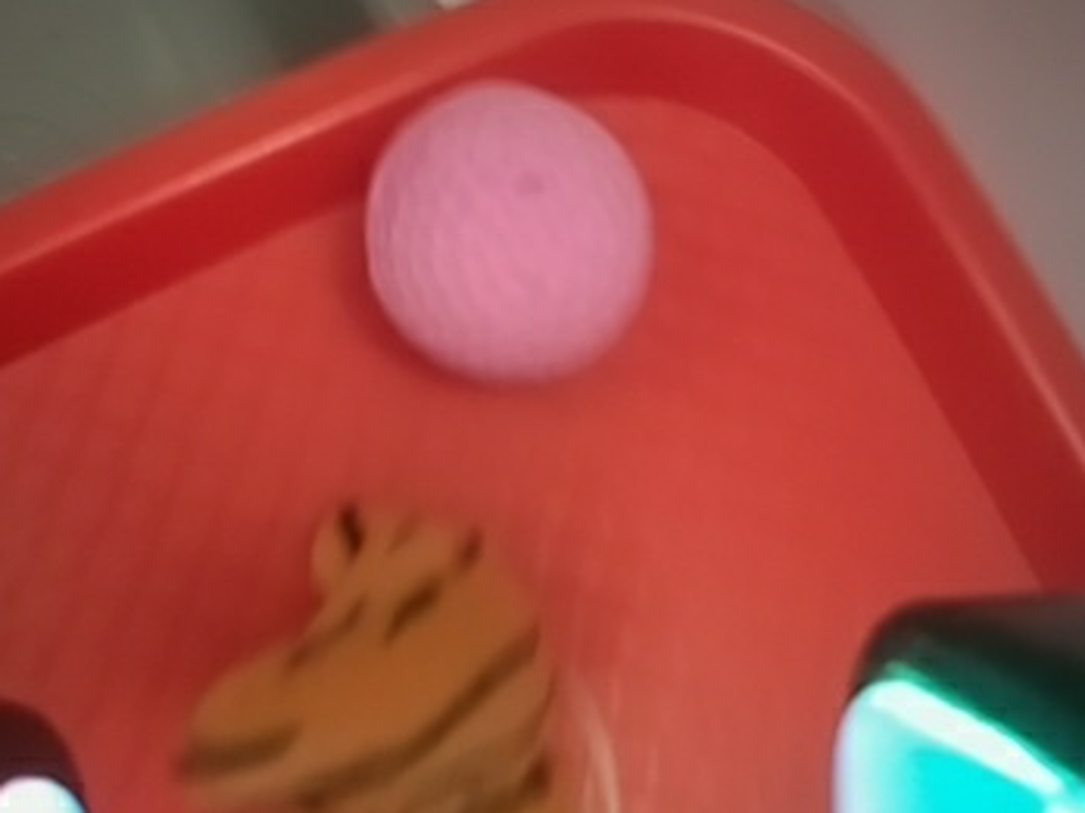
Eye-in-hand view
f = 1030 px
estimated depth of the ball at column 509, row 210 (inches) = 5.0
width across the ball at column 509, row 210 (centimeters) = 3.7
